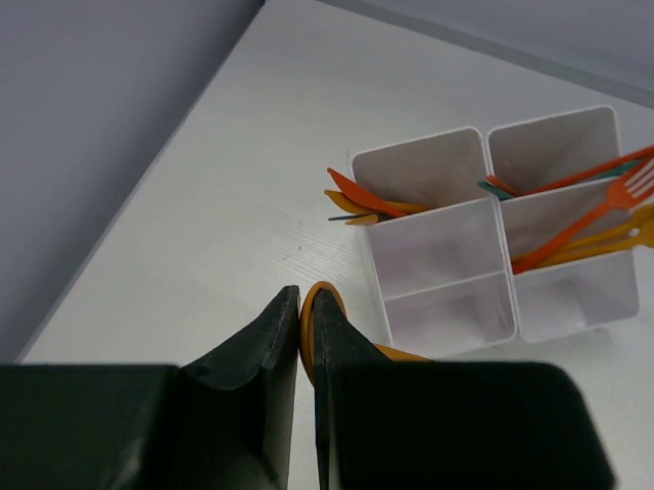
[INFO] depth of the surface at (617, 49): 42.3 centimetres
[INFO] the surface at (535, 19) depth value: 43.5 centimetres
[INFO] estimated 3D distance, the surface at (617, 49) to the surface at (200, 324): 52.1 centimetres
